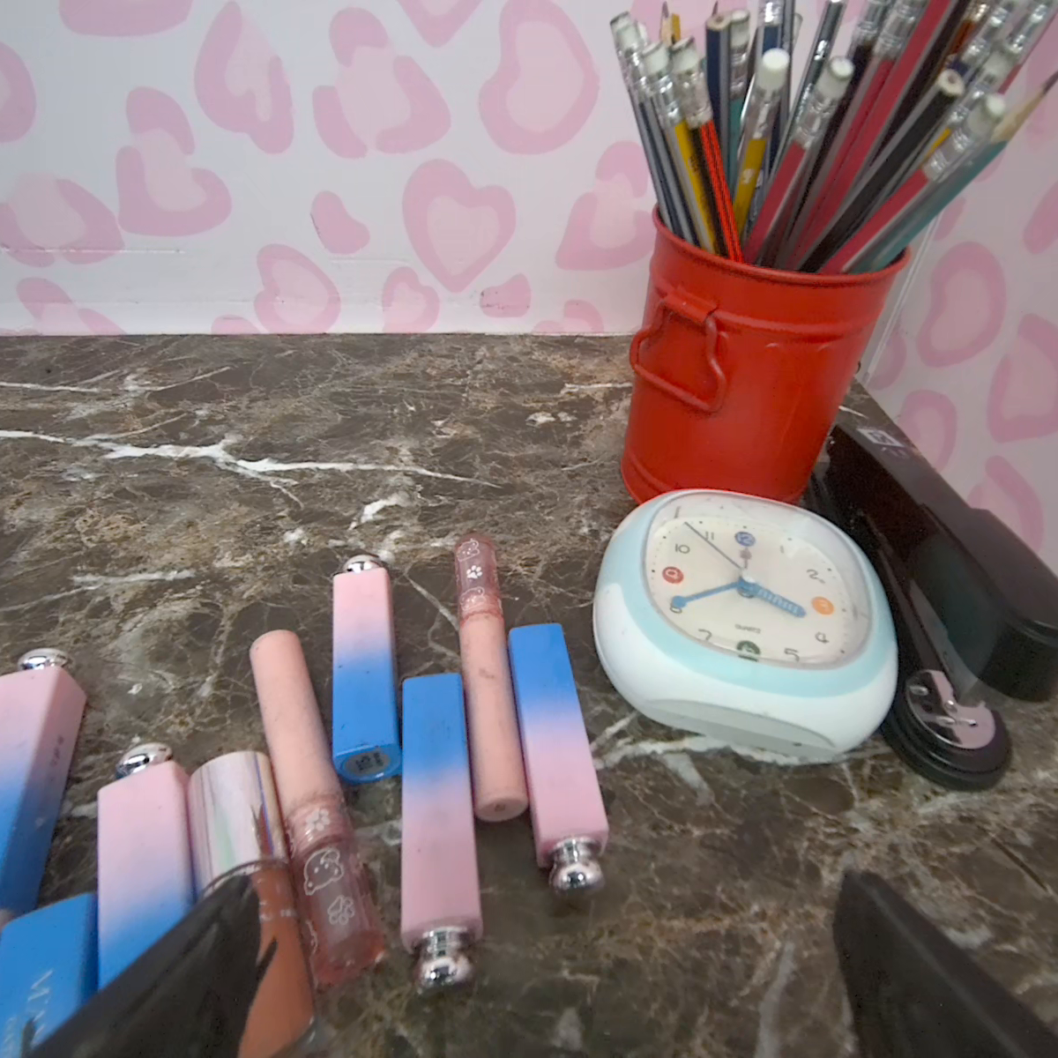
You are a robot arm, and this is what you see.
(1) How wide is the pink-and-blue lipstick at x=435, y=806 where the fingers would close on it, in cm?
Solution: Side to side, the width of the pink-and-blue lipstick at x=435, y=806 is about 1.9 centimetres.
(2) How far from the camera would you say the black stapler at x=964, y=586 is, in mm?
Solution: The z-distance from the camera to the black stapler at x=964, y=586 is 190 millimetres.
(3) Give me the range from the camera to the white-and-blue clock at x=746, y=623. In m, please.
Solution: The white-and-blue clock at x=746, y=623 is at a depth of 0.198 metres.
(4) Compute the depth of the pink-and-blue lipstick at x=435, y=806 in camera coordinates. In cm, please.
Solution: From where the picture was taken, the pink-and-blue lipstick at x=435, y=806 is about 16.8 centimetres away.
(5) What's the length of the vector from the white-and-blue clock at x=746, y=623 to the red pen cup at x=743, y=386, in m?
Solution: The vector from the white-and-blue clock at x=746, y=623 to the red pen cup at x=743, y=386 has a length of 0.085 metres.
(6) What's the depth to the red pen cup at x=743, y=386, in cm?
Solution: The red pen cup at x=743, y=386 lies at roughly 22.5 centimetres from the camera.
